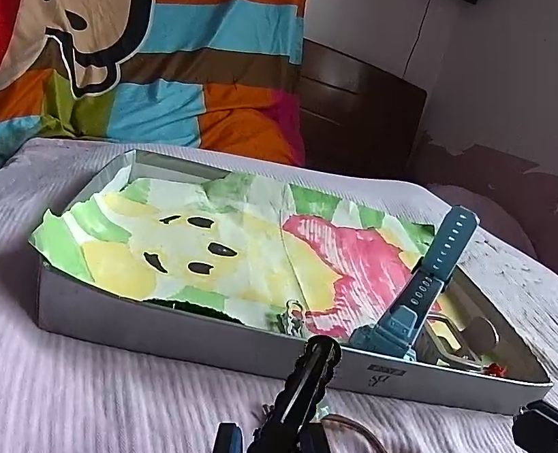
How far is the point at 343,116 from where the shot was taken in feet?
5.71

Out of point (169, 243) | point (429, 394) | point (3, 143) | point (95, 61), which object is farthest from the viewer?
point (95, 61)

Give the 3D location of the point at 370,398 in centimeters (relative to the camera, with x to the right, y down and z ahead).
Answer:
(5.2, 9.4, 21.7)

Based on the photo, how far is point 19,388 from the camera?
12.9 centimetres

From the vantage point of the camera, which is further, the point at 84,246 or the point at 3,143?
the point at 3,143

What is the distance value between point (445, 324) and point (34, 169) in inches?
17.72

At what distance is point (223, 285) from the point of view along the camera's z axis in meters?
0.27

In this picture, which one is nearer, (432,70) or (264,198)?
(264,198)

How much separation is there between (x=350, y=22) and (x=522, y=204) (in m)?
1.01

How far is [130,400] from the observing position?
15.6 centimetres

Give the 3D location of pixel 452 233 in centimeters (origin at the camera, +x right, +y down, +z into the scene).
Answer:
(10.3, 0.0, 23.7)

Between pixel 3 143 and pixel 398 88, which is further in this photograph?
pixel 398 88

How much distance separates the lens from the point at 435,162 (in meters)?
1.77

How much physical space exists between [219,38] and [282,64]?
0.837 ft

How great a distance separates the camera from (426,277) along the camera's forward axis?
0.805 ft

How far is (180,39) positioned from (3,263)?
131.8 cm

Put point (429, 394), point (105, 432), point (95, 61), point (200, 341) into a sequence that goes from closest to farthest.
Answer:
point (105, 432) → point (200, 341) → point (429, 394) → point (95, 61)

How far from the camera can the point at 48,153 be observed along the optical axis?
3.079ft

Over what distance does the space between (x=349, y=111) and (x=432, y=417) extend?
1657mm

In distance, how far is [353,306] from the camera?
31.1 centimetres

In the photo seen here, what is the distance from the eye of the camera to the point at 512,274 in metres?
0.48

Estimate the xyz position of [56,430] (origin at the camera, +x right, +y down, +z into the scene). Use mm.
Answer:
(-81, 70, 123)
